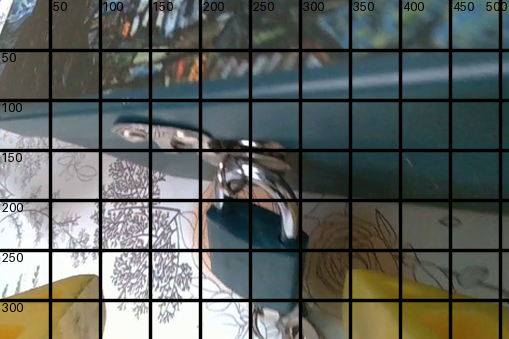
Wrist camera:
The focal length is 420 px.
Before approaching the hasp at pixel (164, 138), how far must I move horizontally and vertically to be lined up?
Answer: left by 1.1 cm, up by 4.0 cm
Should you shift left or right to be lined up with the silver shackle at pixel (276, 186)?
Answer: right
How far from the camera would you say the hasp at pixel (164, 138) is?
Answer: 7.3 cm
